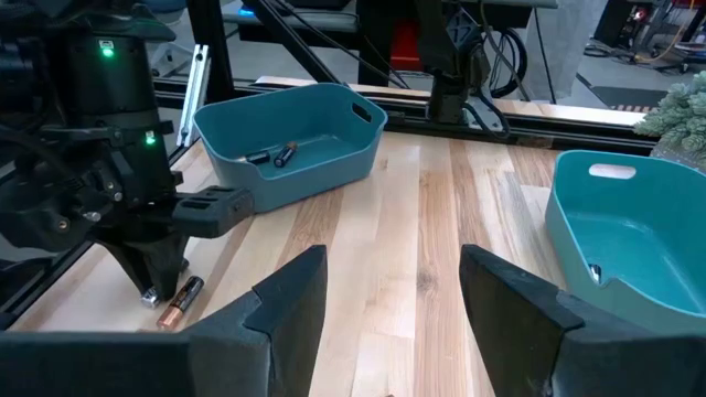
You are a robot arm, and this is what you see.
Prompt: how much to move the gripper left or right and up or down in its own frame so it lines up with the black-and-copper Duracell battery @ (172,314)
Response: Left 16.1 cm, down 13.2 cm

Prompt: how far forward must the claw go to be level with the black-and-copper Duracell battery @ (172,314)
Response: 14.1 cm

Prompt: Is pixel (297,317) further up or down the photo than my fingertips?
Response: Down

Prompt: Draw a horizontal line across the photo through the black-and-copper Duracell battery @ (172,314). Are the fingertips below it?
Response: No

